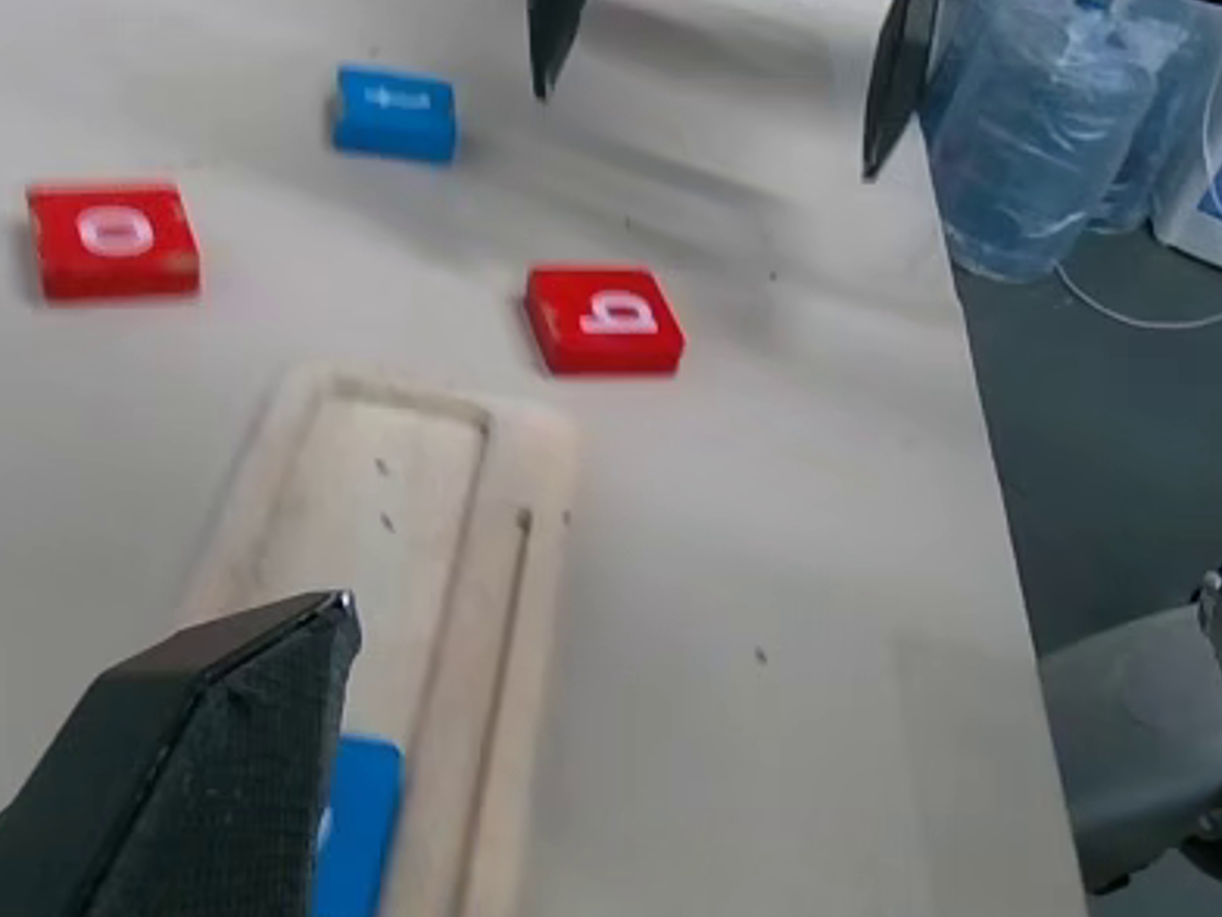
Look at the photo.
**Looking at the blue block, how wide is it?
A) 1.8 cm
B) 3.2 cm**
B

